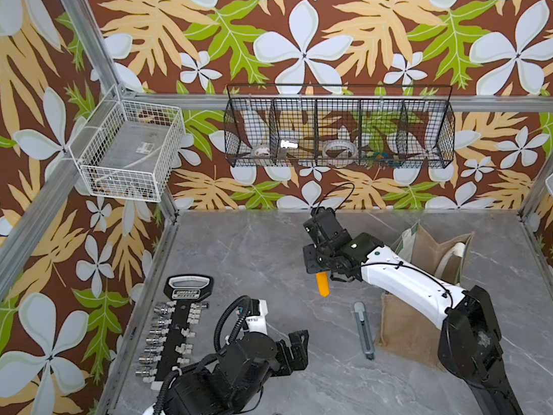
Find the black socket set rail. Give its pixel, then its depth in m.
(167, 340), 0.933 m
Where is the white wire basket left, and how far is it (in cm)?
(126, 149), 86.1 cm
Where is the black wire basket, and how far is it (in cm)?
(368, 126), 98.2 cm
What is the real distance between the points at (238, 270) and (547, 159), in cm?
97.6
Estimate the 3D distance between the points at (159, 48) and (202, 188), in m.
0.426
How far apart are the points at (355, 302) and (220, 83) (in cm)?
65.6
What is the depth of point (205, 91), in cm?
93.6
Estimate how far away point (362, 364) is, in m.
0.907
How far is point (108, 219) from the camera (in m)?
0.915
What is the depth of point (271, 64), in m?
0.883
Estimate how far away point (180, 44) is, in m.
0.853
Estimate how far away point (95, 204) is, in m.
0.866
